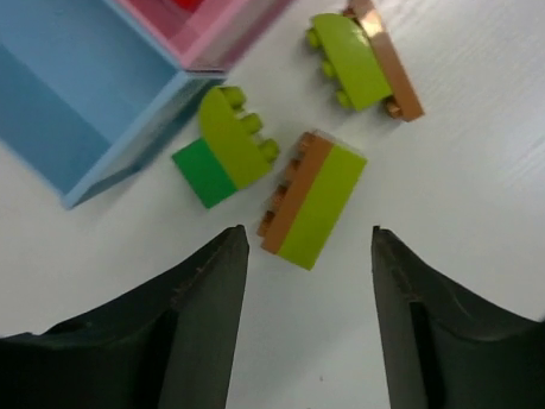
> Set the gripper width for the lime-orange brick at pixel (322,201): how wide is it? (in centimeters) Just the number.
3.5
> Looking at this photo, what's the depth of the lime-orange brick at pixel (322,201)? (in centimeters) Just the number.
22.8
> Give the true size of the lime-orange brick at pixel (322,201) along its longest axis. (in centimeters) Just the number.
6.4
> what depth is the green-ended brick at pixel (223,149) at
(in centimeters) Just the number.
22.3
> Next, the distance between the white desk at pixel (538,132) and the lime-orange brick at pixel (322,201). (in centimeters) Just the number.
12.5
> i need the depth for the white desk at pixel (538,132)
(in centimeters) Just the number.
25.2
